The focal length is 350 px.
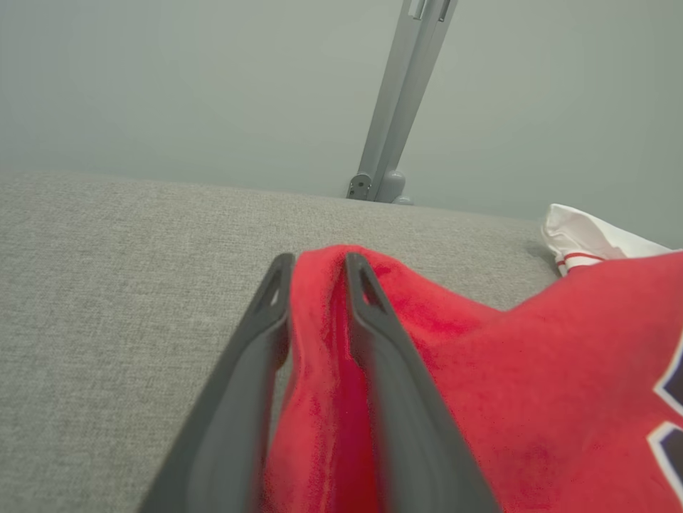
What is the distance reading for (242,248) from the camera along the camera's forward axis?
7.49 inches

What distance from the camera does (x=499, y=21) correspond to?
1.461 feet

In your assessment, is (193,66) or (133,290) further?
(193,66)

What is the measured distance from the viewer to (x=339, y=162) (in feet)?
1.77

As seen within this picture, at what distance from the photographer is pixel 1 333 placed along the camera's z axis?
0.404ft

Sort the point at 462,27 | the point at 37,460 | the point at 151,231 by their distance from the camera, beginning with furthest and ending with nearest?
the point at 462,27 > the point at 151,231 > the point at 37,460

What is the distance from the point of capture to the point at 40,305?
0.447 feet

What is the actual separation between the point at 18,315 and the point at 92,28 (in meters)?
0.40

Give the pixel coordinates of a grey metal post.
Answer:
(394, 107)

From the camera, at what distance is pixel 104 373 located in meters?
0.12

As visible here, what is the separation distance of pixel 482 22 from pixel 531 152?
0.748ft

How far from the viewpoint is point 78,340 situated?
13.0 cm

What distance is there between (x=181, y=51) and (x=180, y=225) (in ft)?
1.07

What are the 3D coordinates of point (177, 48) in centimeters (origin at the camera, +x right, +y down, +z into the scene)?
(-19.8, -25.2, 39.7)

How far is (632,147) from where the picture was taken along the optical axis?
0.60 metres

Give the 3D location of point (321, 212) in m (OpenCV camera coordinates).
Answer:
(-0.013, -0.029, 0.235)

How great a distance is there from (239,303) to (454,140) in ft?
1.60

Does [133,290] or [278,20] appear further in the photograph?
[278,20]
